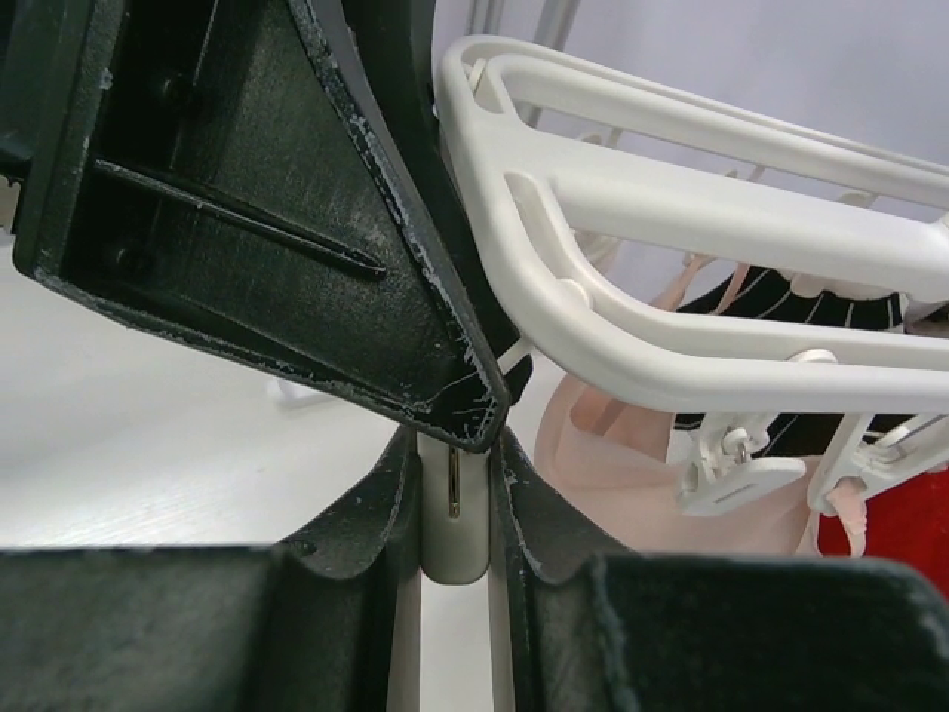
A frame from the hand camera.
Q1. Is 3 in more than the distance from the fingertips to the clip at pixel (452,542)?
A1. yes

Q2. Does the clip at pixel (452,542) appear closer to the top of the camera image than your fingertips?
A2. no

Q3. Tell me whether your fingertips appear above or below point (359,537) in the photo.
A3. above

